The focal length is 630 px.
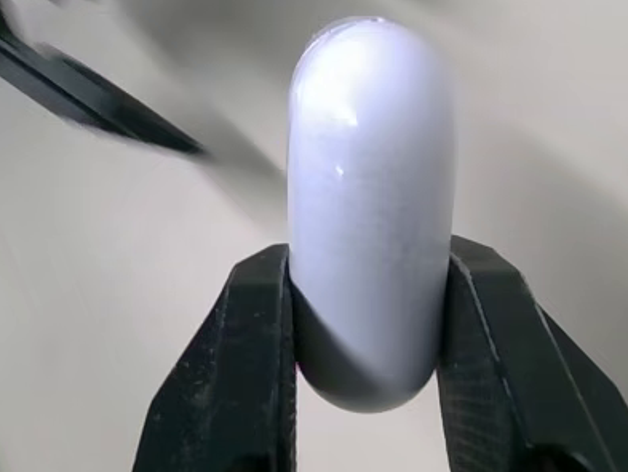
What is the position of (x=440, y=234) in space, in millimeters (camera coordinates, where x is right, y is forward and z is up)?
(15, 77, 0)

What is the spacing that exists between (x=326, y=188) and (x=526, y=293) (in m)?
0.027

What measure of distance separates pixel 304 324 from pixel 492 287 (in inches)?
0.93

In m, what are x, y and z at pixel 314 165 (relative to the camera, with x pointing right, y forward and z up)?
(0.000, 0.074, 0.008)

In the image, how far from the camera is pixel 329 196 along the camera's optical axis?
2.87 inches

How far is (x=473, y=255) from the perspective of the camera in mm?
83

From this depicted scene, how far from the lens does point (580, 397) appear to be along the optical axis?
0.064 metres

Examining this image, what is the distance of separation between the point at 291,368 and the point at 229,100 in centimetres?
15.9

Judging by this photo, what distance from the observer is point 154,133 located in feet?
0.545

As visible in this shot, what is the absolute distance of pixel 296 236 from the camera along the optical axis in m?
0.078

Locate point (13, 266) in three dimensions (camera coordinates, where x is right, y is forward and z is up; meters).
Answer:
(-0.119, 0.247, -0.012)

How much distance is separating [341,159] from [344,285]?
1.5 centimetres

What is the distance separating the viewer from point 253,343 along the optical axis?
0.068m

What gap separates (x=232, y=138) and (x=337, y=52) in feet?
0.463

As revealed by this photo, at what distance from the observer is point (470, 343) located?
0.073 m

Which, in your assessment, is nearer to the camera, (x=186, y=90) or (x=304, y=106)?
(x=304, y=106)

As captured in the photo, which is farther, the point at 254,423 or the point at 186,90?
the point at 186,90

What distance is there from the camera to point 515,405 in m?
0.063

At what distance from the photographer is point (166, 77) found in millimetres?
229
